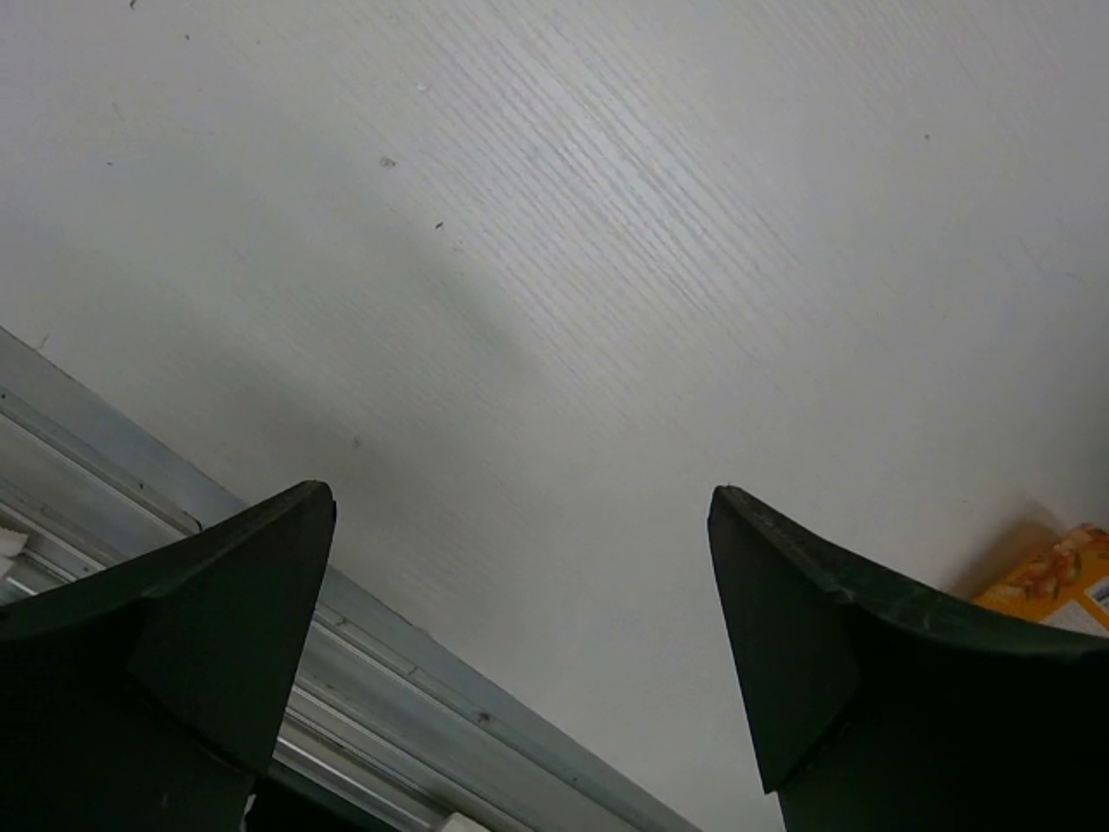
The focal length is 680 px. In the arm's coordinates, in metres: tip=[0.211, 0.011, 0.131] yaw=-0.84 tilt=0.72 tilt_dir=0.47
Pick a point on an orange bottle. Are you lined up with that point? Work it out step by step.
Orange bottle: pixel (1057, 581)
Where the gripper would land if lowered straight down: (462, 408)
Error right in the image: about 0.262 m
Error up in the image: about -0.083 m
Image right, in the arm's axes = (cos(yaw), sin(yaw)) = (cos(-0.84), sin(-0.84)) = (0.667, -0.745)
Image up, in the arm's axes = (-sin(yaw), cos(yaw)) = (0.745, 0.667)
Move = error right * image right + error up * image up = 0.262 * (0.667, -0.745) + (-0.083) * (0.745, 0.667) = (0.113, -0.251) m
Goal = tip + move = (0.211, 0.011) + (0.113, -0.251) = (0.324, -0.240) m
Distance to move = sqrt(0.113^2 + (-0.251)^2) = 0.275 m
Lined up (within 0.02 m)? 0.275 >= 0.02, so no
